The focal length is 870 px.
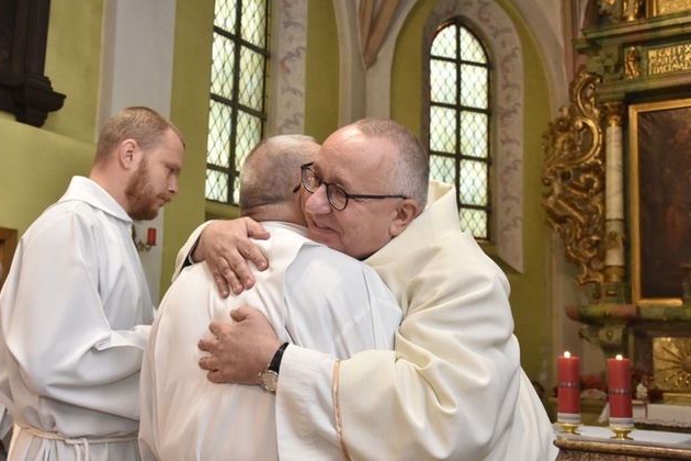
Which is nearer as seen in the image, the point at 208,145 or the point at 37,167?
the point at 37,167

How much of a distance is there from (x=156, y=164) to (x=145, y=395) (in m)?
1.33

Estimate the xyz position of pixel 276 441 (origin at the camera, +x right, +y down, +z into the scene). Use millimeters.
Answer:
(-134, 413, 1697)

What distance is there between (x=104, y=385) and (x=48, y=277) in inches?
14.7

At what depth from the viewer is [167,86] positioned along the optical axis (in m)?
7.03

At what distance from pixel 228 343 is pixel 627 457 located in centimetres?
85

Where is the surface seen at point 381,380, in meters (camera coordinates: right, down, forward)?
(0.07, 0.29, 1.67)

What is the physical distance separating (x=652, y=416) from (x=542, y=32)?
5556 millimetres

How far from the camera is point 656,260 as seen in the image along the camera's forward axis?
29.6 feet

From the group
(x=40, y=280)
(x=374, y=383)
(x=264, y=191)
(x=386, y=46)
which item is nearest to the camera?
(x=374, y=383)

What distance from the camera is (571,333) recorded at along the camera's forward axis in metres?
10.6

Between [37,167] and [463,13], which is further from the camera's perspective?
[463,13]

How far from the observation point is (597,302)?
9.26 meters

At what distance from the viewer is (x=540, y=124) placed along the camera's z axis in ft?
36.9

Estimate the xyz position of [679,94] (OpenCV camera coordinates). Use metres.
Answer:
(3.49, -1.42, 9.20)

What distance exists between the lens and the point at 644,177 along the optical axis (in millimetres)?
9256

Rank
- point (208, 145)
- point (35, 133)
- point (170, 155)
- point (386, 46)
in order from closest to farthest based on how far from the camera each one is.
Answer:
1. point (170, 155)
2. point (35, 133)
3. point (208, 145)
4. point (386, 46)

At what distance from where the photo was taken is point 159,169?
3.17 metres

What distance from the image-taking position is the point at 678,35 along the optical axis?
9.10m

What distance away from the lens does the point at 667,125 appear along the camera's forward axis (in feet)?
30.2

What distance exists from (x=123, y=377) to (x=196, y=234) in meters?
0.69

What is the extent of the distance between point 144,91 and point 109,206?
395 cm
